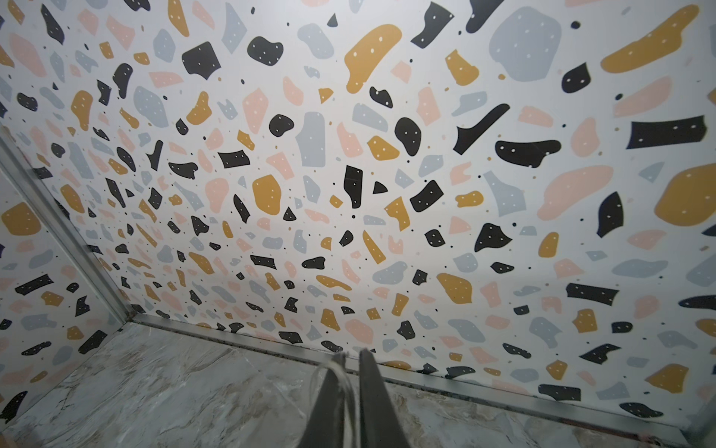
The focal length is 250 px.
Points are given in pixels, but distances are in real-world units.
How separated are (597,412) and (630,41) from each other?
472 millimetres

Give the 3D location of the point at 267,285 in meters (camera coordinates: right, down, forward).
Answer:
(-0.171, 0.117, 0.505)

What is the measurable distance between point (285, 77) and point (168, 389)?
1.922ft

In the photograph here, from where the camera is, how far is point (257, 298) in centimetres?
53.5

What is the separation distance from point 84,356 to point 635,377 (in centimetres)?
113.1

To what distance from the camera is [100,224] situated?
1.871ft

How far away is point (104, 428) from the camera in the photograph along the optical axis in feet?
1.49

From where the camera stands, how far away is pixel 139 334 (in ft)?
2.07

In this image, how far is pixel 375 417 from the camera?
64mm

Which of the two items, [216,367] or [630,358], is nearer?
[630,358]

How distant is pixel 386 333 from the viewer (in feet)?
1.53

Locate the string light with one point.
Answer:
(337, 369)

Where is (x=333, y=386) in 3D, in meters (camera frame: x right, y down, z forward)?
(-0.006, 0.046, 0.075)

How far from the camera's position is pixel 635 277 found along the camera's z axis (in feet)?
0.96

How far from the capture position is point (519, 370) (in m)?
0.41

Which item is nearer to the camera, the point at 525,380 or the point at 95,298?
the point at 525,380

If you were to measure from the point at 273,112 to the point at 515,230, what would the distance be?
1.128ft

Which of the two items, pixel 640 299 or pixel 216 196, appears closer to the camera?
pixel 640 299
